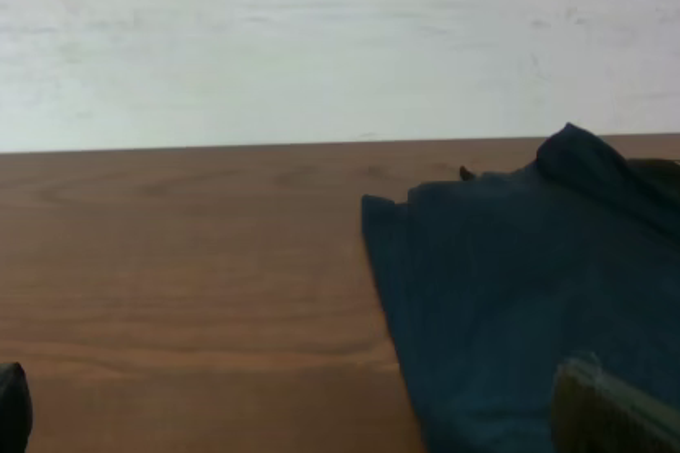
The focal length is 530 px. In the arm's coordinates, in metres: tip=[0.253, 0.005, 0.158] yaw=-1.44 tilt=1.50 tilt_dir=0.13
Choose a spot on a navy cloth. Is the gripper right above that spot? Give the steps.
Navy cloth: pixel (545, 263)
Going straight down, the gripper lands: below the picture
Error right in the picture ~ 0.172 m
Error up in the picture ~ 0.238 m
Picture right, in the arm's axes = (cos(yaw), sin(yaw)) = (cos(-1.44), sin(-1.44)) = (0.130, -0.991)
Picture up, in the arm's axes = (-sin(yaw), cos(yaw)) = (0.991, 0.130)
Move = error right * picture right + error up * picture up = 0.172 * (0.130, -0.991) + 0.238 * (0.991, 0.130) = (0.258, -0.140) m
New position = tip + move = (0.253, 0.005) + (0.258, -0.140) = (0.511, -0.135) m
Distance to move = sqrt(0.258**2 + (-0.140)**2) = 0.294 m
Lined up (within 0.02 m)? 0.294 >= 0.02, so no
